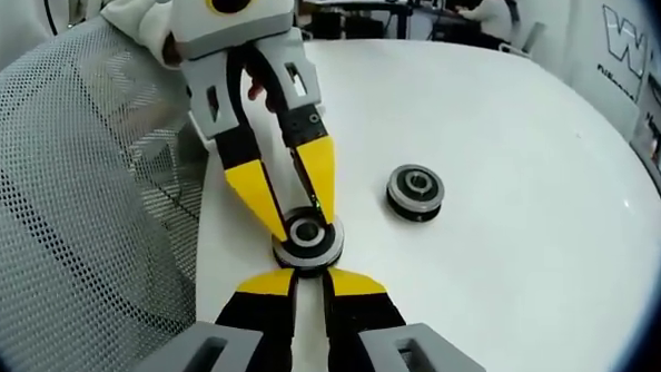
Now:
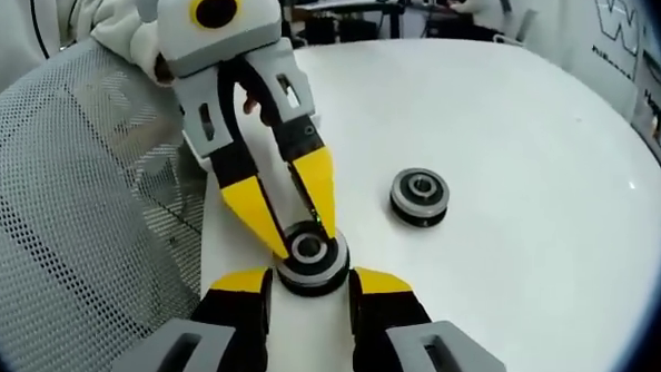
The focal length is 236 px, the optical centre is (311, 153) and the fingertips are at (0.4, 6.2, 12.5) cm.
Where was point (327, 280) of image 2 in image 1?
[322, 264]
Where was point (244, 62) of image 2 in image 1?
[254, 49]
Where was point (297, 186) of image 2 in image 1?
[299, 172]
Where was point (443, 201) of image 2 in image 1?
[438, 198]
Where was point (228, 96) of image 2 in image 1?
[236, 81]
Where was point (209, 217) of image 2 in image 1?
[208, 200]
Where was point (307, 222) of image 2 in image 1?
[306, 207]
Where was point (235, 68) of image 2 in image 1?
[244, 54]
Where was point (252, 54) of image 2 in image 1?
[262, 41]
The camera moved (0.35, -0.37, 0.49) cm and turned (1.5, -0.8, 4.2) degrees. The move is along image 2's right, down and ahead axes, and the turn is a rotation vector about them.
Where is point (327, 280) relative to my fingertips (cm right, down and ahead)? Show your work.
In image 1: (322, 264)
Lens distortion: too large to triangulate
Depth by eye ≈ 10.9 cm
Right of the camera ≈ 0.8 cm
Down from the camera ≈ 6.5 cm
Offset = (right, down, depth) − fingertips = (0.8, 6.5, 10.9) − (0.4, 6.2, 12.5) = (0.4, 0.3, -1.6) cm
Between the fingers? yes
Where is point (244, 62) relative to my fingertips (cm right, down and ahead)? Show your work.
In image 1: (254, 49)
Lens distortion: small
Corrected for the turn = (254, 49) rotated by (-1.5, 0.8, -4.2) degrees = (251, 61)
Parallax in x = 251 − 244 = 7 px, too small to triangulate
Depth by eye ≈ 13.6 cm
Right of the camera ≈ -4.2 cm
Down from the camera ≈ -5.7 cm
Offset = (right, down, depth) − fingertips = (-4.2, -5.7, 13.6) − (0.4, 6.2, 12.5) = (-4.6, -11.9, 1.1) cm
Between the fingers? no
